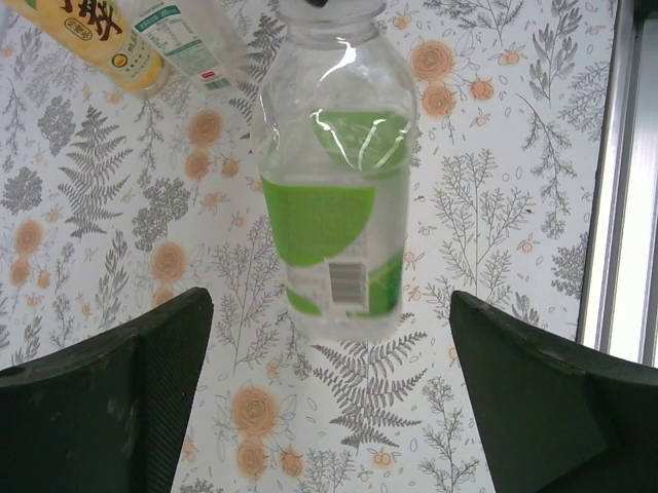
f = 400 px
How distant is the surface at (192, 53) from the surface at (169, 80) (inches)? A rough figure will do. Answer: 4
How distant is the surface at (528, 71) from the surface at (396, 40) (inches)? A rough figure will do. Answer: 5
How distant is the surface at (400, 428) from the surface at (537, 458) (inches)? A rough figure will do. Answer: 11
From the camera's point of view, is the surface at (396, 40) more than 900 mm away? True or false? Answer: false
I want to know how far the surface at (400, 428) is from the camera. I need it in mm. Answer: 339
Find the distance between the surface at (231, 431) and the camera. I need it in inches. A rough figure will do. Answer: 15
